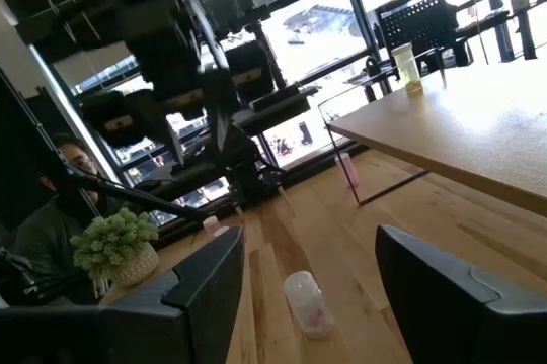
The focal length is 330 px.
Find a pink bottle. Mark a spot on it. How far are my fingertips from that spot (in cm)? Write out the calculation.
Where the fingertips would meet: at (317, 238), depth ~ 10.9 cm
Pink bottle: at (307, 301), depth ~ 31.3 cm
Ahead = object depth - fingertip depth = 31.3 - 10.9 = 20.4 cm
Right of the fingertips ~ 1.1 cm
Down from the fingertips ~ 9.5 cm
Distance = sqrt(ahead**2 + right**2 + down**2) = sqrt(20.4**2 + 1.1**2 + 9.5**2) = 22.5 cm
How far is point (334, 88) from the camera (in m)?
3.606
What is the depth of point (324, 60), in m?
3.541
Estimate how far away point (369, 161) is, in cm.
69.8
